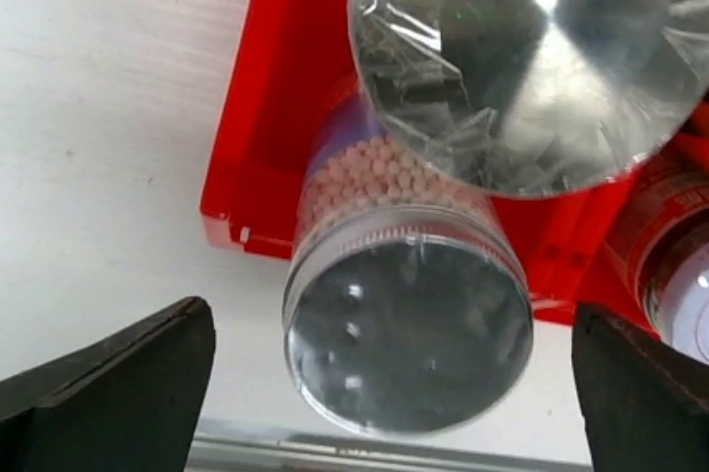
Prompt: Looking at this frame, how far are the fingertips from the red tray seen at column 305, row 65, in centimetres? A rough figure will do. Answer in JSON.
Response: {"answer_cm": 14}

